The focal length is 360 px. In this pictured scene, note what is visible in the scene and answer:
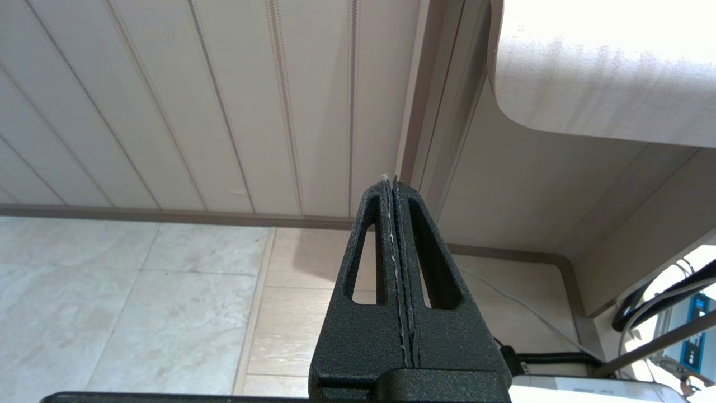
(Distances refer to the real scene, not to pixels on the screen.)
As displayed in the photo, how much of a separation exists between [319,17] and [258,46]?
0.393 feet

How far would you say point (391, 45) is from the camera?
1.928 ft

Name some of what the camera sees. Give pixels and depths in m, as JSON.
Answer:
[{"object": "tiled floor", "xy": [140, 308], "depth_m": 0.888}]

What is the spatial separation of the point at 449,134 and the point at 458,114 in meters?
0.045

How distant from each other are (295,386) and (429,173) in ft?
1.766

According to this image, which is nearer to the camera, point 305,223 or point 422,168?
point 422,168

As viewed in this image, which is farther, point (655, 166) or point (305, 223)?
point (305, 223)

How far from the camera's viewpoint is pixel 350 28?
0.570 meters

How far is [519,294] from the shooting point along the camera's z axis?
0.877 metres

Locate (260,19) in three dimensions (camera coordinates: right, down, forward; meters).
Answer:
(-0.152, -0.293, 0.572)

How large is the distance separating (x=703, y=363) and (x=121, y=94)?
1.292 m

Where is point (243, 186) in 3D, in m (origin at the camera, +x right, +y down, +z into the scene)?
(-0.286, -0.050, 0.922)

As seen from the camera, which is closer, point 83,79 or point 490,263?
point 83,79

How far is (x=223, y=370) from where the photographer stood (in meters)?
0.802

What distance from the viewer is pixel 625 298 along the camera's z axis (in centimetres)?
78.8

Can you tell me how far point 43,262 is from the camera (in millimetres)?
968

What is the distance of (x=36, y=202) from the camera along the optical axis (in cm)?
105.7

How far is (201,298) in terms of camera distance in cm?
90.2
